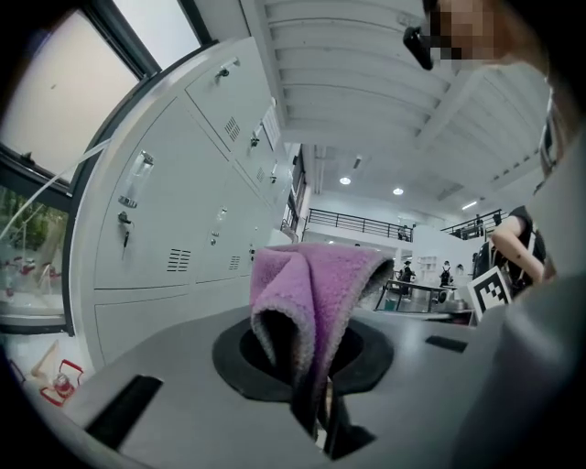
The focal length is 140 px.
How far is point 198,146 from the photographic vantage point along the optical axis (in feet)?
0.908

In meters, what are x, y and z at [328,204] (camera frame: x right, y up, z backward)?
(1.663, 1.466, -6.943)

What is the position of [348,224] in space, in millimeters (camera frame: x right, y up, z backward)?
(2627, 409, -6666)

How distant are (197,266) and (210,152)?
33.8 cm

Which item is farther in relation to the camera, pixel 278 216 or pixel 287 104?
pixel 287 104

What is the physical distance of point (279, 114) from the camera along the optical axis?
4.638 feet

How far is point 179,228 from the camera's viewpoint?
0.941ft

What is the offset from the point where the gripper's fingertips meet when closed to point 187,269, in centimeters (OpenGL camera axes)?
(-31.6, -5.1, -21.4)

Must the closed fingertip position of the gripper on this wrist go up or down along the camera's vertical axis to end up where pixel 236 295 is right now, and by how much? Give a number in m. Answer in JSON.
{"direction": "down", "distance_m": 0.261}

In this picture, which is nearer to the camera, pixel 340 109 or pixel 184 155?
pixel 184 155

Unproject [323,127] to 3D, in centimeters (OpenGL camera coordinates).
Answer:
(36.9, 141.1, -156.4)

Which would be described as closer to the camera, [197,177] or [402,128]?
[197,177]

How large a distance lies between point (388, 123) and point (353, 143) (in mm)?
537

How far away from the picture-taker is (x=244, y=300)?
0.718m

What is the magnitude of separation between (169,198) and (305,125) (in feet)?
6.469

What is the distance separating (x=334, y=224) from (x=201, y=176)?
6.802 m

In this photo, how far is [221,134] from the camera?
1.104ft

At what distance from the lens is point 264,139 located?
1.946 feet

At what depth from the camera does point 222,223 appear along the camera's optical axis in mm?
453

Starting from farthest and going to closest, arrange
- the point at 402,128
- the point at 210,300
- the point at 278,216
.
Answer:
the point at 402,128 → the point at 278,216 → the point at 210,300

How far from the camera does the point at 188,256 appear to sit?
32.5 centimetres

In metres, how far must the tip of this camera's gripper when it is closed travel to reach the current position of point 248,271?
0.687

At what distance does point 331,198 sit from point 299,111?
5.811 meters

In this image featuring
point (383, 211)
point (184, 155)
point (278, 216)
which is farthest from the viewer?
point (383, 211)

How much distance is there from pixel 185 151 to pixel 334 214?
22.924 feet

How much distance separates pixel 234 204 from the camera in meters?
0.505

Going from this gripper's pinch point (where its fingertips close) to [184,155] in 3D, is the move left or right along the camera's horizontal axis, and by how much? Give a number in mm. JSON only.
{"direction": "left", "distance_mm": 273}
